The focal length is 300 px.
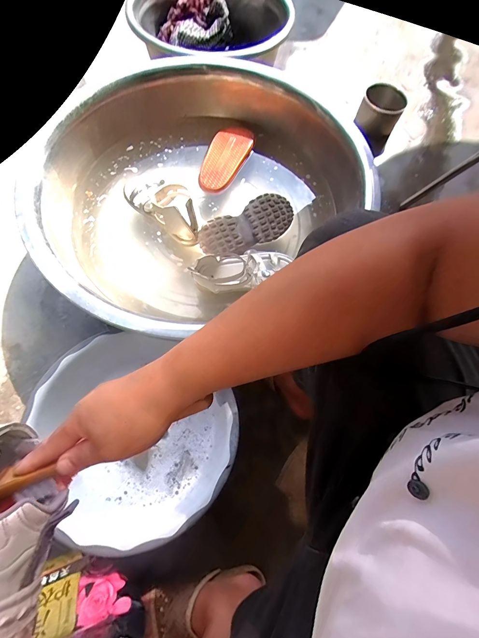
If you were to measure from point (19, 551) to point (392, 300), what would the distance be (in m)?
0.31

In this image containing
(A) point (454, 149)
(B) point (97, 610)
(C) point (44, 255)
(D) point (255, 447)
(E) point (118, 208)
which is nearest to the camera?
(B) point (97, 610)

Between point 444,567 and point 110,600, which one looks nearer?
point 444,567

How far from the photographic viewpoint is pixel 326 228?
0.30m

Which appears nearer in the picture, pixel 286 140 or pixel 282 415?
pixel 282 415

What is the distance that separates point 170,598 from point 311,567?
0.37m

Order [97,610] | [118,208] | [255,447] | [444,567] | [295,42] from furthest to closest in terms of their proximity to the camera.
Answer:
1. [295,42]
2. [118,208]
3. [255,447]
4. [97,610]
5. [444,567]

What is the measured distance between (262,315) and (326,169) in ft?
2.28

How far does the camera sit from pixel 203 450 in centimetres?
59.1

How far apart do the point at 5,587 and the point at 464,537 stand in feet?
0.94

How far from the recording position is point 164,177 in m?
0.77

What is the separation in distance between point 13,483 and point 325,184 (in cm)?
85.3

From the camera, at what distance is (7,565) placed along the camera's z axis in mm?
205

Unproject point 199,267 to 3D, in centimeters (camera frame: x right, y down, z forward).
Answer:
(-8.9, -11.5, 66.2)

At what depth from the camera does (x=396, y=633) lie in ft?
0.47

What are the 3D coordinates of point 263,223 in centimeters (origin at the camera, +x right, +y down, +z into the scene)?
(5.5, -22.1, 68.9)

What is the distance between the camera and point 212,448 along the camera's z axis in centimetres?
59.2

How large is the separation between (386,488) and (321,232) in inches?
8.99

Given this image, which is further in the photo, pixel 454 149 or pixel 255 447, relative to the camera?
pixel 454 149

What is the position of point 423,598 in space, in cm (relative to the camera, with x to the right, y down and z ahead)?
(8.7, 13.3, 14.2)

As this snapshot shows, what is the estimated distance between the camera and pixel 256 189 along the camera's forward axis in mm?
792

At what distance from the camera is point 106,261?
2.378ft

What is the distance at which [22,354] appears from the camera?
0.69 metres
